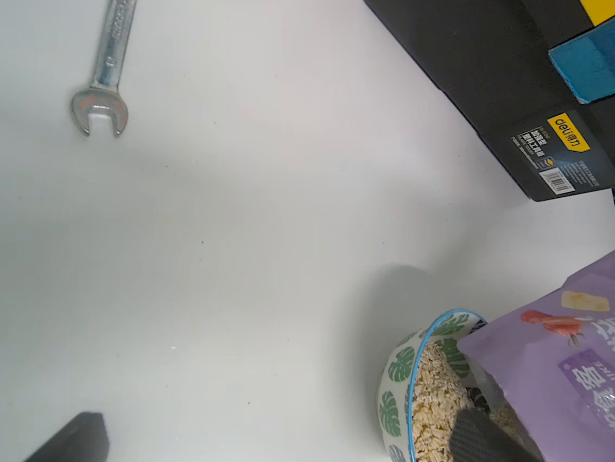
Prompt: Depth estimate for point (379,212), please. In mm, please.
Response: 305

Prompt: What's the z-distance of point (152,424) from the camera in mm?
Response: 174

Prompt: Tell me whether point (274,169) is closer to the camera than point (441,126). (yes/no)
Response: Yes.

